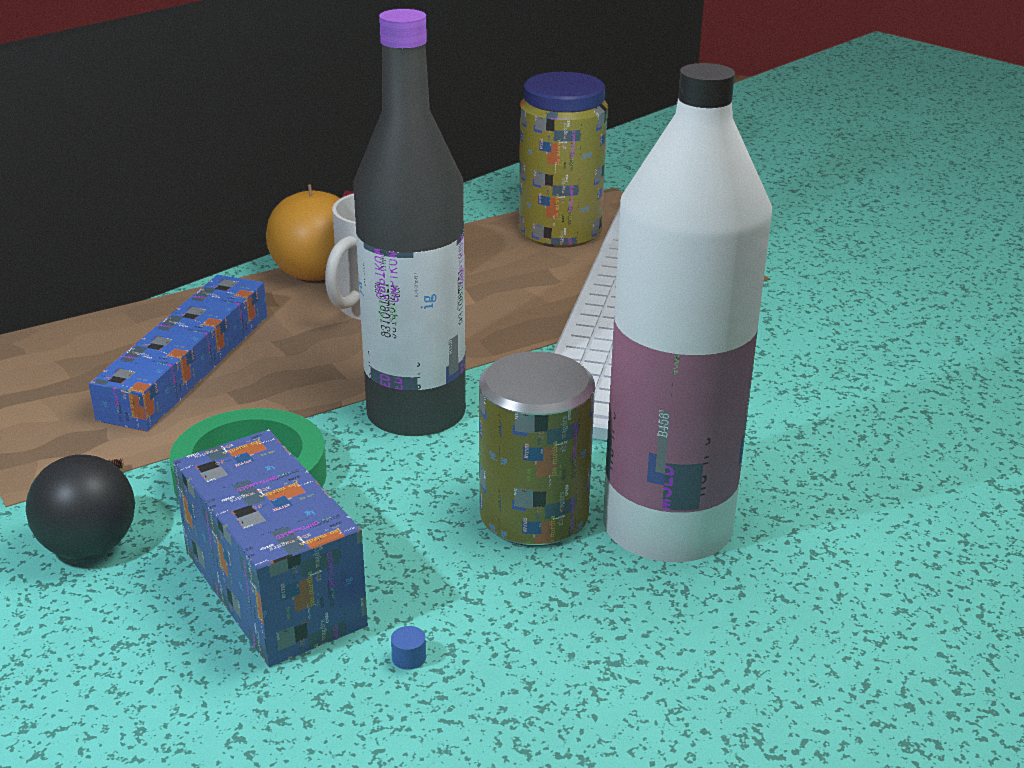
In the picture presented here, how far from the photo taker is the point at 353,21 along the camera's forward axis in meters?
1.608

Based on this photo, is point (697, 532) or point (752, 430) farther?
point (752, 430)

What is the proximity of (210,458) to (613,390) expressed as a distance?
0.255 meters

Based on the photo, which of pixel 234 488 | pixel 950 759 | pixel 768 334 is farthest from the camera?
pixel 768 334

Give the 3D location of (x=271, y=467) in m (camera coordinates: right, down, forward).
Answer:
(-0.148, 0.051, 0.810)

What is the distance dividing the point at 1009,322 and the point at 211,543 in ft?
2.350

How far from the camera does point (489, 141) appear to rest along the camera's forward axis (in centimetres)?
186.0

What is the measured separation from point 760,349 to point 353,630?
0.461m

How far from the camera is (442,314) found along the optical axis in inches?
36.60

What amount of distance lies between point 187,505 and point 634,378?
0.288 meters

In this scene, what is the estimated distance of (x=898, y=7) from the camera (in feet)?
12.783

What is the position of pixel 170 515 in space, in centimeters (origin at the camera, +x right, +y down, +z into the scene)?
(-23.1, 8.9, 89.0)

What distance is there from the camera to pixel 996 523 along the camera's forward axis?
89.1cm

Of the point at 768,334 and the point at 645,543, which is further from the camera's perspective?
the point at 768,334

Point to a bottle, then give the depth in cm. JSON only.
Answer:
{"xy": [685, 329], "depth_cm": 76.3}

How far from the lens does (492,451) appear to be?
83.7 centimetres

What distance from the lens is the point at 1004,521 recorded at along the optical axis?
2.929 ft

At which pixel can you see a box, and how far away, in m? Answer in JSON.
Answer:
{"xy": [272, 545], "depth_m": 0.744}

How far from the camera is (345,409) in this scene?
1006 mm
